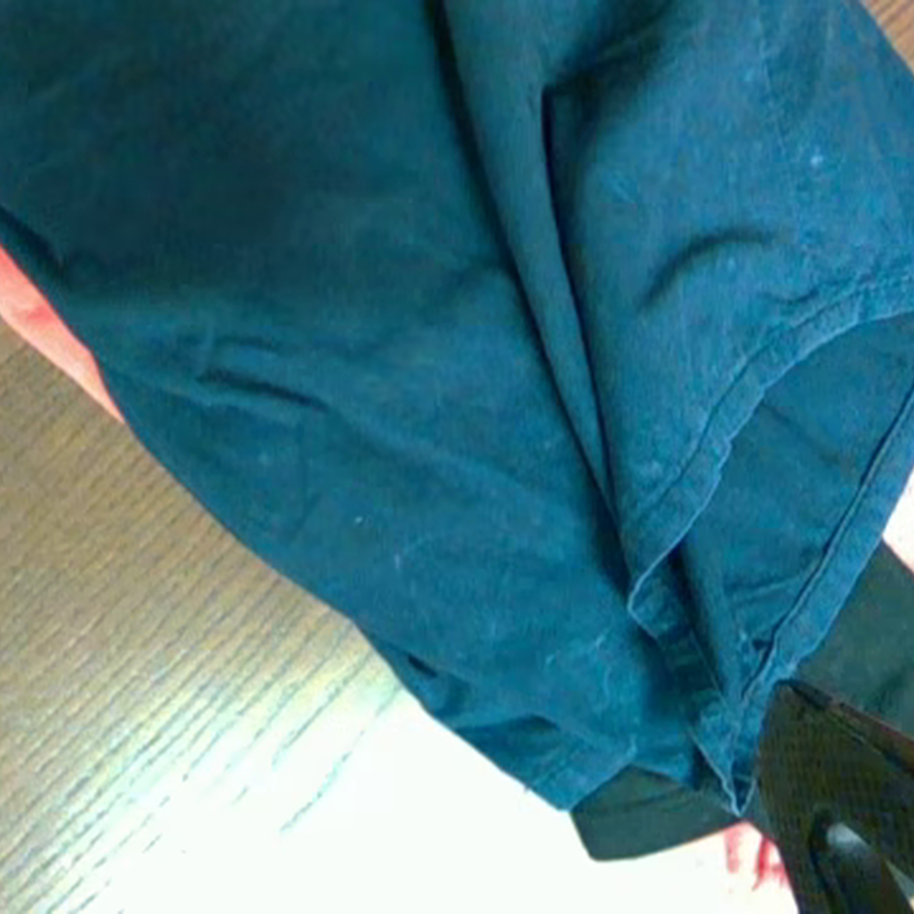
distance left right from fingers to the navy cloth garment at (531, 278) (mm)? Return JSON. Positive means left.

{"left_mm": -48}

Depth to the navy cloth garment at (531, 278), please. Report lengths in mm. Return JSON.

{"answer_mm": 214}

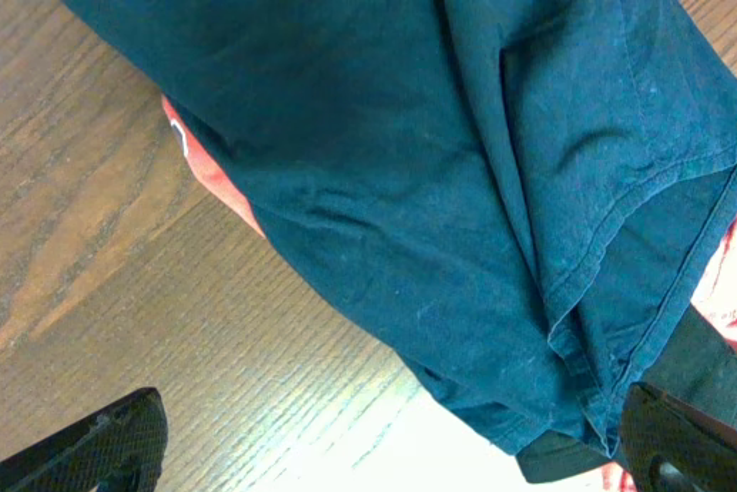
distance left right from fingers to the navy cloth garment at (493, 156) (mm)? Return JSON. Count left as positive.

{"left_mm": -48}

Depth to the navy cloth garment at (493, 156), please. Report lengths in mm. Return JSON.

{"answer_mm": 214}

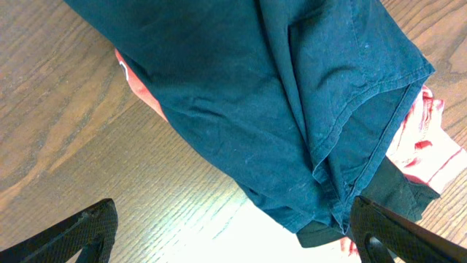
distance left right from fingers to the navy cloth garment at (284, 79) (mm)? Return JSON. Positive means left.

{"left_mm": -48}

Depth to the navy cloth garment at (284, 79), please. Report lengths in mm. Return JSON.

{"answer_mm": 214}

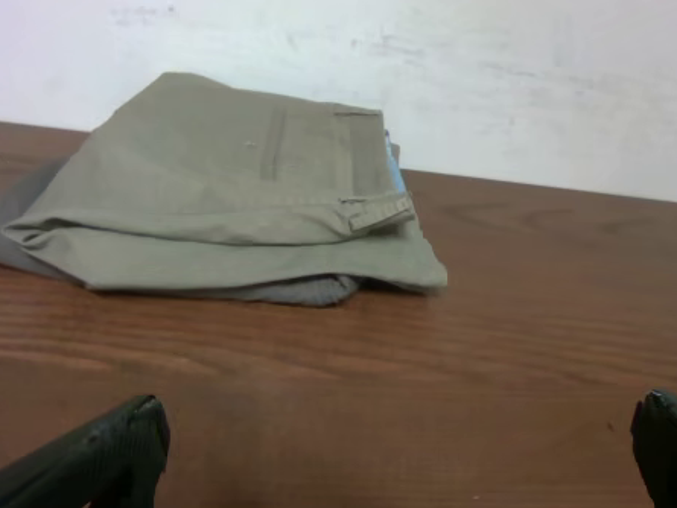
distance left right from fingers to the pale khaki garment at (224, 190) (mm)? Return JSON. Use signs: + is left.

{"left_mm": 137}

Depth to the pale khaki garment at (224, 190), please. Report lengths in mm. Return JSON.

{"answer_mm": 380}

